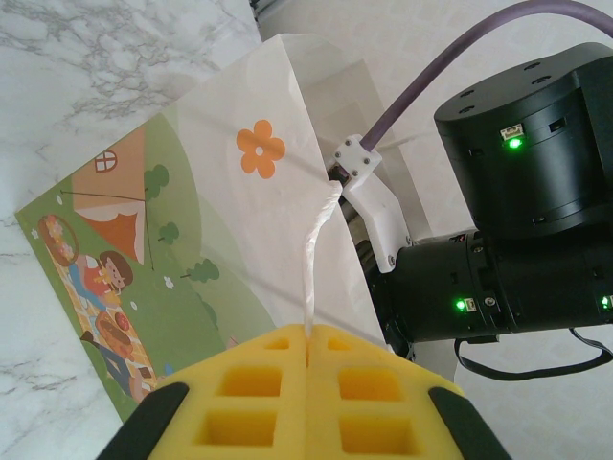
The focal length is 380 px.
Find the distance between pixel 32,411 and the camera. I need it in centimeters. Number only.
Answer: 27.0
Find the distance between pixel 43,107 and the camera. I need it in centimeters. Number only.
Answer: 33.1
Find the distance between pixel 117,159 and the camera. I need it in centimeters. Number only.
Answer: 20.9
